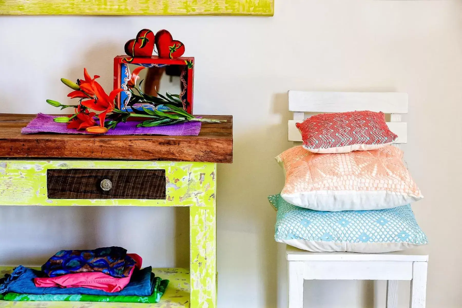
At full length, the peach lace cushion at (348, 180) measures close to 1 ft.
Comparing the real dimensions of the purple cloth runner at (120, 128) and the mirror glass at (161, 79), the bigger is the purple cloth runner.
